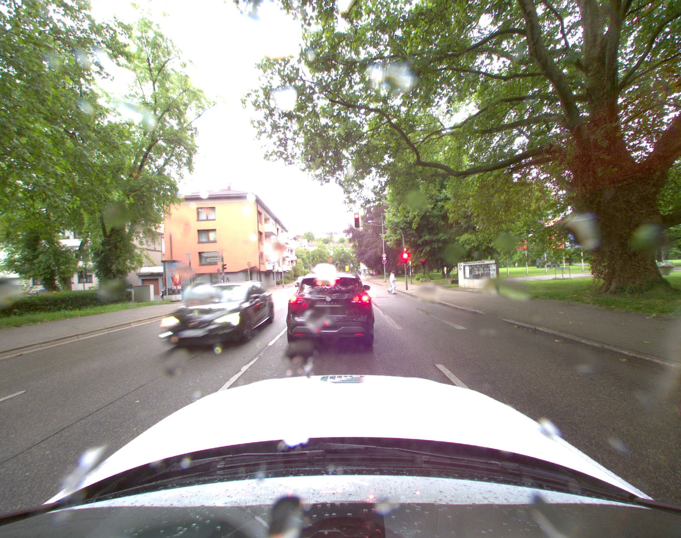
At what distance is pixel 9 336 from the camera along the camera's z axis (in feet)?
26.2

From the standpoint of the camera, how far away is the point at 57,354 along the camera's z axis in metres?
6.26

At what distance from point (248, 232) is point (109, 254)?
1803cm

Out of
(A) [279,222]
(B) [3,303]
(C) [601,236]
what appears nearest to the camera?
(C) [601,236]

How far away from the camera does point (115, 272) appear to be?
16713mm

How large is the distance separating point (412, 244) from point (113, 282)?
101 ft

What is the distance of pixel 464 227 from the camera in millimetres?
29623

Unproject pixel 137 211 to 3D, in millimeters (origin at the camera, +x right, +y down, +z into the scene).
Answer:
(-11339, -3163, 15004)

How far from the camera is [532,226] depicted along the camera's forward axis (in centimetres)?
1876

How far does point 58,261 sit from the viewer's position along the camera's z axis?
59.0ft

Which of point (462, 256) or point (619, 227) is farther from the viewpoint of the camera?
point (462, 256)

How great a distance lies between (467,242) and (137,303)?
28.3 meters

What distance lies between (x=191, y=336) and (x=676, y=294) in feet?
44.1

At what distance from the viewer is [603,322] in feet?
21.6

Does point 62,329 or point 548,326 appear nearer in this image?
point 548,326

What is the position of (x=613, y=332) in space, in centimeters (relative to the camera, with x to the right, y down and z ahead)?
(578, 134, 574)

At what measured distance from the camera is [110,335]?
8.58 m

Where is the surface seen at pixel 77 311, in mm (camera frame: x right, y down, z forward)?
(-12349, 1977, 12543)

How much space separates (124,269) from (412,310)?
18599mm

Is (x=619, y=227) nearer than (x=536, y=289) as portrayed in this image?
Yes

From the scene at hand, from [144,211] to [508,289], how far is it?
66.6 ft

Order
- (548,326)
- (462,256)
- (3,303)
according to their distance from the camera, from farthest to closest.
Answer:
(462,256) > (3,303) > (548,326)

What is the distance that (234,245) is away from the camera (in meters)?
33.8
